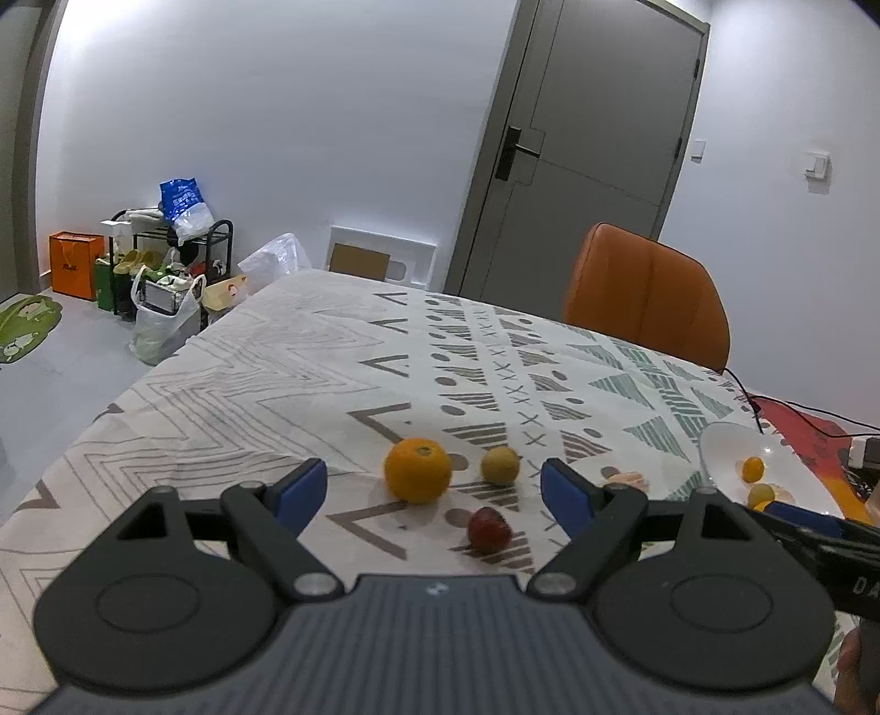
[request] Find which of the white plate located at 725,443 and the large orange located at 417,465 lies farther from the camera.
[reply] The white plate, by depth.
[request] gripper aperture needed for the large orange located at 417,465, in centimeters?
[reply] Around 3.7 cm, I'd say.
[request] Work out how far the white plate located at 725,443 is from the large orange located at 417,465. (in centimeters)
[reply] Roughly 30.5 cm in a straight line.
